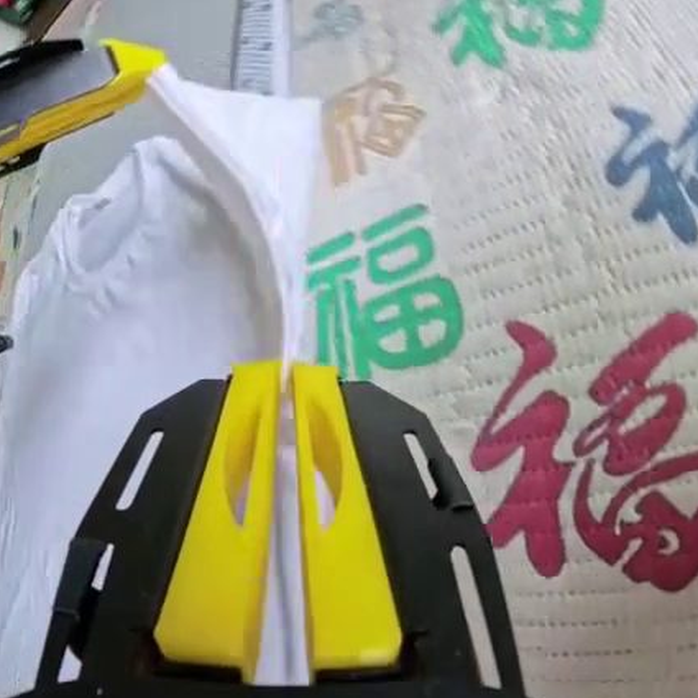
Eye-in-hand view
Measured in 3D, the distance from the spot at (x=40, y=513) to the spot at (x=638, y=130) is 23.1 inches.
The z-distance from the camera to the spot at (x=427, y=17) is 11.1 inches.
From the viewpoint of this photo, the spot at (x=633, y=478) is 6.9 inches away.
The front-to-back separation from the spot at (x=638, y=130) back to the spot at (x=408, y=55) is 3.5 inches.
